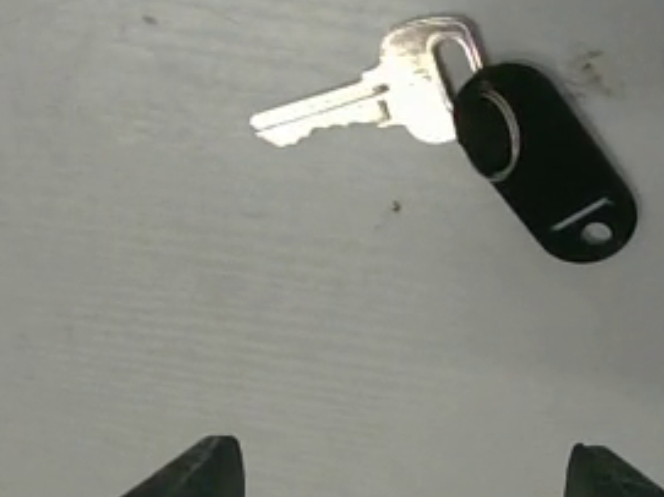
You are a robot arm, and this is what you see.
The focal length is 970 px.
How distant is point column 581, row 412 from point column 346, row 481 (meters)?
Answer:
0.071 m
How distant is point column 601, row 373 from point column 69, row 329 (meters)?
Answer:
0.139 m
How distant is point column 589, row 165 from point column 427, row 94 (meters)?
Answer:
0.036 m
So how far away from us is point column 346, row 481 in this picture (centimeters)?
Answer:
26.5 cm
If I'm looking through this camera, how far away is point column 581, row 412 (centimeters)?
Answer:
23.0 cm
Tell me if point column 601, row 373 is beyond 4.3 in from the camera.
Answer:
yes
